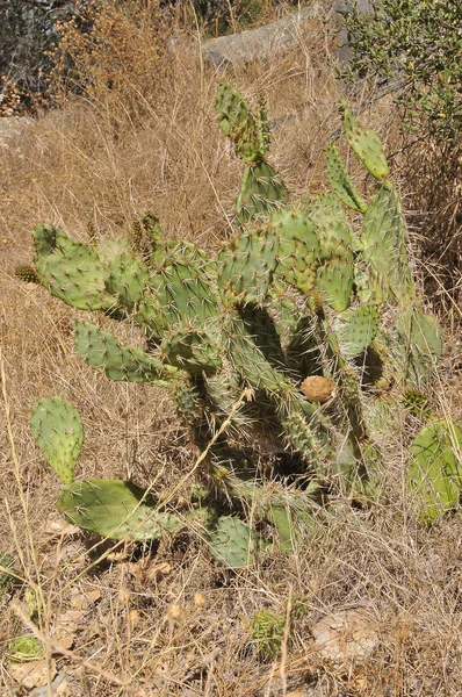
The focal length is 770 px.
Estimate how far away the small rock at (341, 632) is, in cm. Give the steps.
Opposite edges: (313, 635), (377, 635)
Real size ≈ 16.2 cm
Size in the image = 377 - 313 = 64 px
Distance = focal length × real size / size in the image = 770 × 16.2 / 64 = 194.9 cm
